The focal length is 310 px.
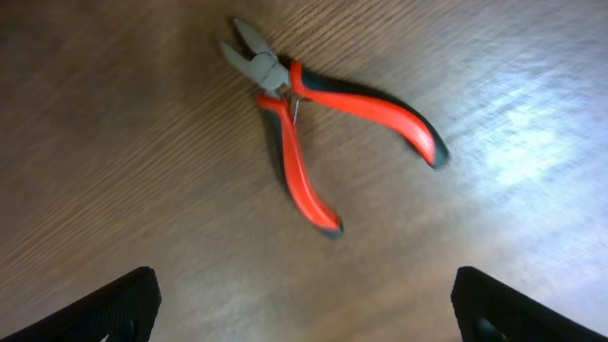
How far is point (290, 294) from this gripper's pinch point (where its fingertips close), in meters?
0.114

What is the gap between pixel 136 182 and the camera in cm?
16.4

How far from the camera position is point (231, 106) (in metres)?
0.144

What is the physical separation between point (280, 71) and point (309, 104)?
0.070 ft

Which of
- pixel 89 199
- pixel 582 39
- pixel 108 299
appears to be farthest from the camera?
pixel 89 199

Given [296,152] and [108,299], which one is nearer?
[108,299]

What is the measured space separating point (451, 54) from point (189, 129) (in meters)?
0.124

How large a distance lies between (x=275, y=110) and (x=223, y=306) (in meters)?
0.143

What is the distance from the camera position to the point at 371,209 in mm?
168

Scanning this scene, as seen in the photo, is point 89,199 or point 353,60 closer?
point 353,60

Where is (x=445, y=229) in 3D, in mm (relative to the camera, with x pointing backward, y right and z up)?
(-173, 81, -33)

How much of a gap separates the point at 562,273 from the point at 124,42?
0.268 metres

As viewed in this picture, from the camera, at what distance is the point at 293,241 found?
179 mm

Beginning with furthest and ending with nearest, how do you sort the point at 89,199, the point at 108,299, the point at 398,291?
the point at 398,291, the point at 89,199, the point at 108,299

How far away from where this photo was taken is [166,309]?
20.8 centimetres

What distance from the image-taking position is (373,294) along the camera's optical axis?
0.647 feet

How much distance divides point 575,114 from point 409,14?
93mm

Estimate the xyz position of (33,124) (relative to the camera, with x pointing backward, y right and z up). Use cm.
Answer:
(-15.0, -13.2, 2.2)

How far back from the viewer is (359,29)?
5.05 inches

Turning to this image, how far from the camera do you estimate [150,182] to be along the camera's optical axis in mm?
164

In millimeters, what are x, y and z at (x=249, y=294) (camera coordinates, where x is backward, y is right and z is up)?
(-200, -34, -81)

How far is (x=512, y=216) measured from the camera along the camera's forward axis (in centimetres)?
16.8

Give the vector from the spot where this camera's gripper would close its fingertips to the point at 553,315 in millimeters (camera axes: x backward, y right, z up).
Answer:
(32, 52, 5)

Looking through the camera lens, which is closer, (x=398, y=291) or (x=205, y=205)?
(x=205, y=205)

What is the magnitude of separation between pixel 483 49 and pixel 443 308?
6.29 inches

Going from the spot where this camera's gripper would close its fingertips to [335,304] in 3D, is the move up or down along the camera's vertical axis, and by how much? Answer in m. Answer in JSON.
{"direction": "down", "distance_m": 0.054}

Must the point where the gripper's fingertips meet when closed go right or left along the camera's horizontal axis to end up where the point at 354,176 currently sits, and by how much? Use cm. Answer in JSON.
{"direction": "right", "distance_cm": 2.8}
